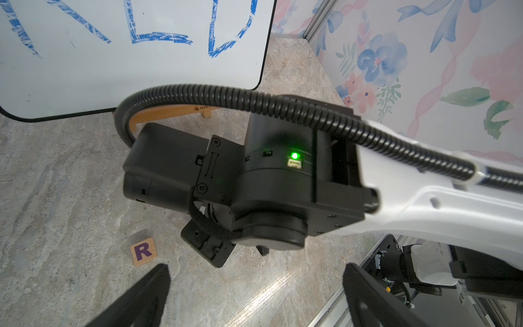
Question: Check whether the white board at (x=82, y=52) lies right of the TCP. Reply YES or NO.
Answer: NO

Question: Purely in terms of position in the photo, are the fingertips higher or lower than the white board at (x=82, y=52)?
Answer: lower

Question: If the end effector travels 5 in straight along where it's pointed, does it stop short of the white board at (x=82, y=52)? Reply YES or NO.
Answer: YES

